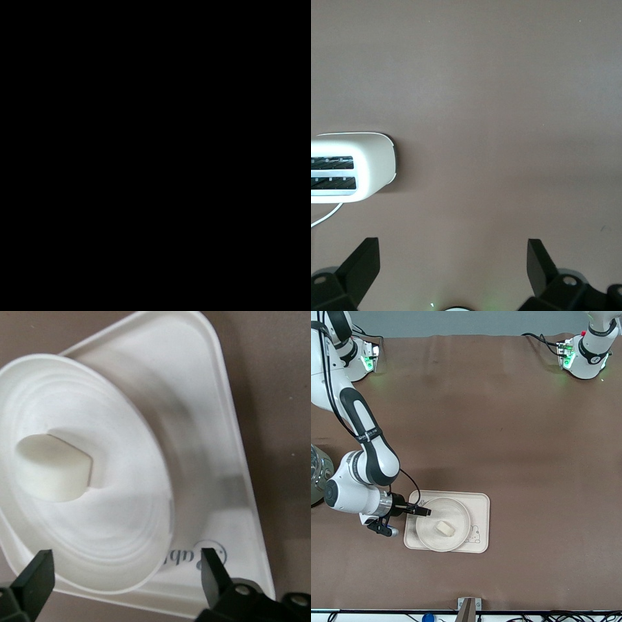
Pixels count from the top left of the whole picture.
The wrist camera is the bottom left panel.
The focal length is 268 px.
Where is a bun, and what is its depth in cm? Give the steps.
Location: (53, 467)
Endpoints: (18, 468), (91, 468)
Size in the image = 91 − 18 = 73 px
Physical size ≈ 5.6 cm
Distance from the camera = focal length × physical size / size in the image = 268 × 5.6 / 73 = 20.6 cm
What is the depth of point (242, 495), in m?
0.17
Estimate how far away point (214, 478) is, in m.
0.18
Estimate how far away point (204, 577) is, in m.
0.14
